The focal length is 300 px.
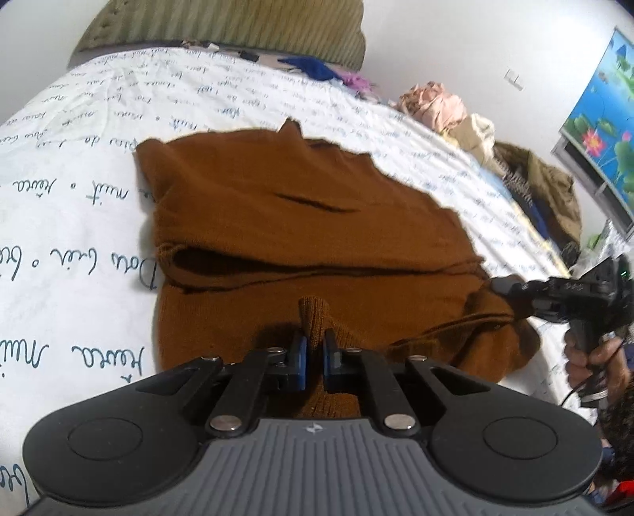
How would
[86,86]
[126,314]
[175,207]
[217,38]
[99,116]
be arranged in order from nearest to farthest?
[126,314] → [175,207] → [99,116] → [86,86] → [217,38]

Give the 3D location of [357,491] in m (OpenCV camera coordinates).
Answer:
(0.008, 0.039, 0.040)

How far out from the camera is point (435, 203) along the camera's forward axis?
43.5 cm

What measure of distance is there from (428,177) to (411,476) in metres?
0.577

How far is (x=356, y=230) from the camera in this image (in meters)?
0.278

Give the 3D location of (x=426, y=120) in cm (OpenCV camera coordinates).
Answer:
(46.0, -58.1, 103.5)

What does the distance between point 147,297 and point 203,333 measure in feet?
0.139

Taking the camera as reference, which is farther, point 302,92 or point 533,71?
point 533,71

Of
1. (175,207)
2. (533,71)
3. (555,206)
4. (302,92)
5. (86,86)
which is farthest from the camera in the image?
(533,71)

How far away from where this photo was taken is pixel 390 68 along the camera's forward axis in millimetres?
2001

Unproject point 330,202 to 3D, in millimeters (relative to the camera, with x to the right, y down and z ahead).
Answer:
(18, -62, 291)

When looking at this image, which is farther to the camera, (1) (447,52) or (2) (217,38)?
(1) (447,52)

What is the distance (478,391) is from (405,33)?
105.11 inches

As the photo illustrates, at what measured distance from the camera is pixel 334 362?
99 mm

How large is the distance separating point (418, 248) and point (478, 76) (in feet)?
7.526

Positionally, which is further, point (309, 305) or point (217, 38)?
point (217, 38)

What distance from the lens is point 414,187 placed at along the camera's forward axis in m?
0.474

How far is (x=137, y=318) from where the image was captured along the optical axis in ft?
0.489

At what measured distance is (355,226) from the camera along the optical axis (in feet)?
0.934

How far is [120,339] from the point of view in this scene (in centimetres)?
13.6

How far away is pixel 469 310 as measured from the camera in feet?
0.921

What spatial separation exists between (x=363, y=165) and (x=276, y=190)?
0.203 metres

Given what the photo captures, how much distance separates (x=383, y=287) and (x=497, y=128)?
7.586ft
